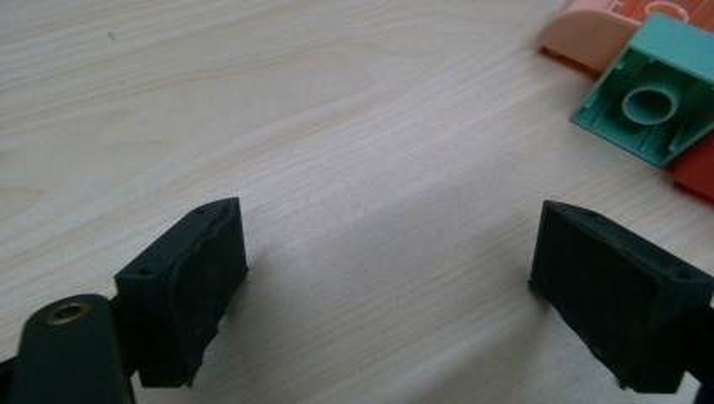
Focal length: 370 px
[request] What's the distance to the spot at x=196, y=88 from the camera position?
Options: 14 cm | 31 cm | 20 cm
[reply] 14 cm
[request] Tell me the distance from the camera to the spot at x=162, y=243.
Options: 7 cm | 5 cm
[reply] 7 cm
[request] Has the spot at x=536, y=357 got more than 16 cm of space between it and the camera?
Options: Yes | No
[reply] No
[request] Estimate the real-world distance between the spot at x=34, y=142 and the spot at x=162, y=243.
Options: 6 cm | 10 cm
[reply] 10 cm
[request] How far is it from the spot at x=603, y=292 over to the spot at x=181, y=329?
Options: 5 cm | 8 cm
[reply] 8 cm
[request] From this vantage point, how far off is the spot at x=181, y=329?
Options: 2 cm | 4 cm | 6 cm
[reply] 6 cm
[request] From the camera, how far is the spot at x=34, y=142?
Options: 12 cm | 27 cm | 59 cm | 128 cm
[reply] 12 cm
